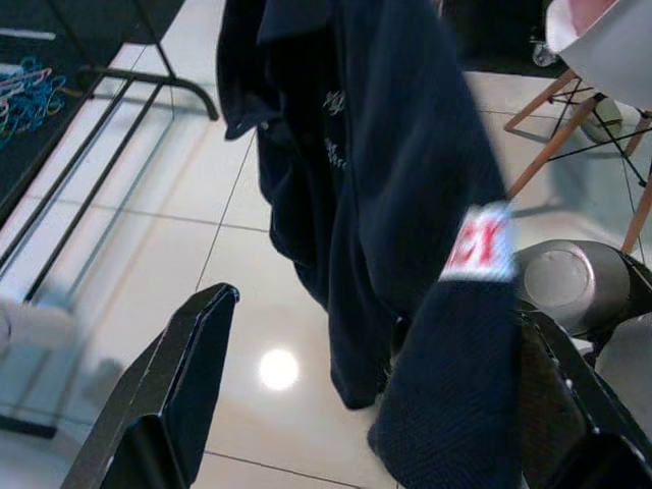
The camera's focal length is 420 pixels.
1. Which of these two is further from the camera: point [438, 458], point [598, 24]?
point [598, 24]
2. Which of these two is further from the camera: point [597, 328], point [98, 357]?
point [98, 357]
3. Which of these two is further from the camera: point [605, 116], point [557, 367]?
point [605, 116]
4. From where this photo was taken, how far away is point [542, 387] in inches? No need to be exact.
3 in
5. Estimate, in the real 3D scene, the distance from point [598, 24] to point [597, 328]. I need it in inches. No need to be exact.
23 in
